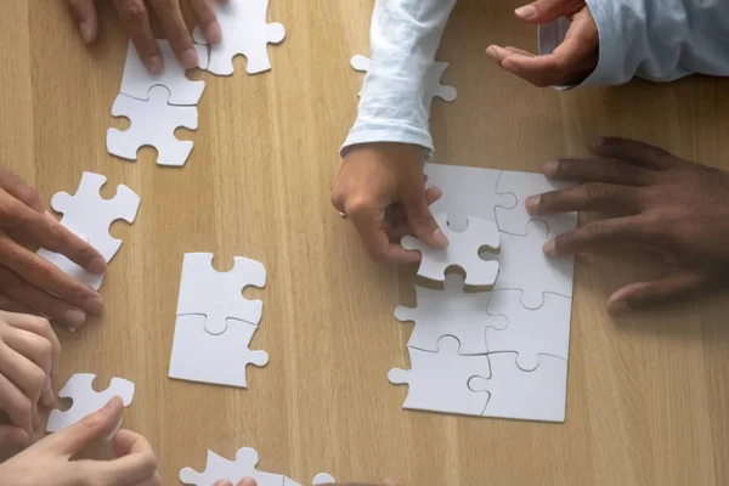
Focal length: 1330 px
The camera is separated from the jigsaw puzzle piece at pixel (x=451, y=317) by 1167 millimeters.
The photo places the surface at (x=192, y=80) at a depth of 1208 millimeters.
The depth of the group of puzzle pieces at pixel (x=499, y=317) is 1167 millimeters.
